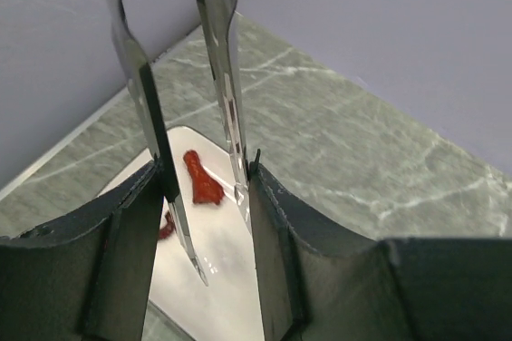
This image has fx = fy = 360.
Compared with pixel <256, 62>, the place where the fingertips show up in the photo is lower.
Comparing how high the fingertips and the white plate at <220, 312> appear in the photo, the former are higher.
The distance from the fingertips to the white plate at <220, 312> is 8.4 inches.
